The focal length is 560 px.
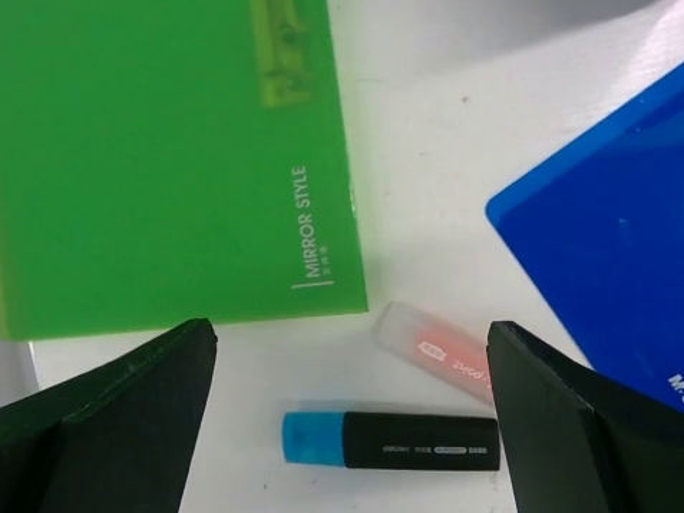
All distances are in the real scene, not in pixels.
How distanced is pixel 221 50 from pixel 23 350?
0.221 metres

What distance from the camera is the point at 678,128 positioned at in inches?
8.62

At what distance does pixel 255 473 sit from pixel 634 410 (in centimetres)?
25.0

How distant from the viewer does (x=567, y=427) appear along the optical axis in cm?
8.9

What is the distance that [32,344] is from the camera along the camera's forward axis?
0.347 meters

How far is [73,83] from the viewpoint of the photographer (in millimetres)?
321

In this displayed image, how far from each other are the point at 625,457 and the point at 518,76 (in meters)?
0.207

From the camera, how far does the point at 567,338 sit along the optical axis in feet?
0.783

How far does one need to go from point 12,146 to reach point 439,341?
27.3 cm

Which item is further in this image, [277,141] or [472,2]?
[277,141]

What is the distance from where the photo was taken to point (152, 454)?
110 millimetres

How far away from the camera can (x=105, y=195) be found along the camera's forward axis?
1.036 feet

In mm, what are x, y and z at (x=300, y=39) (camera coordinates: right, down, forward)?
(-20, -104, 273)

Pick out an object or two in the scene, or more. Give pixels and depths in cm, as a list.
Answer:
- black marker [396, 440]: 25.2 cm
- green folder [139, 121]: 30.6 cm
- dark blue folder [683, 237]: 21.8 cm

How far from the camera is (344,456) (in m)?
0.257

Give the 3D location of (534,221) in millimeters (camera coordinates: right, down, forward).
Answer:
(84, -15, 240)

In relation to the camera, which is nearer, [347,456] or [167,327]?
[347,456]

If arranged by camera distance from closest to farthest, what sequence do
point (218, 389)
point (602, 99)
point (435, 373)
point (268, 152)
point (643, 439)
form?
point (643, 439)
point (602, 99)
point (435, 373)
point (268, 152)
point (218, 389)
